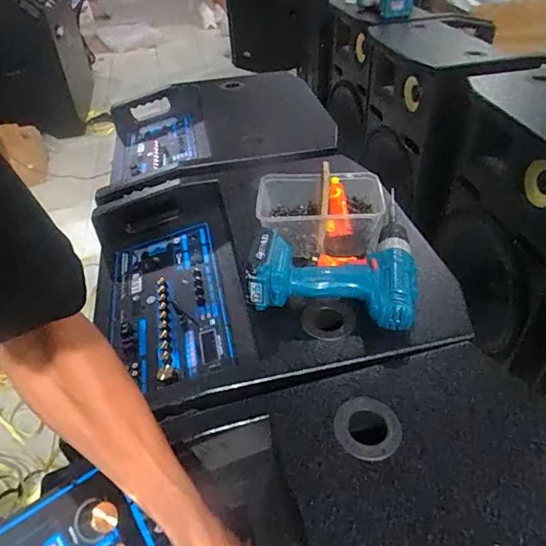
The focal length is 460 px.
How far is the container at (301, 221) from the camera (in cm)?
68.8
